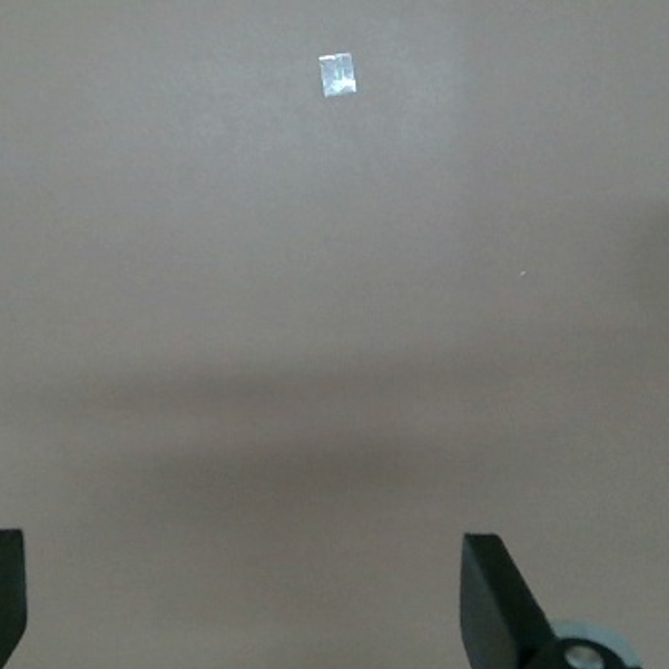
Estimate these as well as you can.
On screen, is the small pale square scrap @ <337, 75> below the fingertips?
No
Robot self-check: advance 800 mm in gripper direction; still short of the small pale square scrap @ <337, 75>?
No
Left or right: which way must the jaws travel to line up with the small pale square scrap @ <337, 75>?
Right
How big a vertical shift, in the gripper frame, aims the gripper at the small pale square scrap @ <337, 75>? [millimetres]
Up: 172 mm
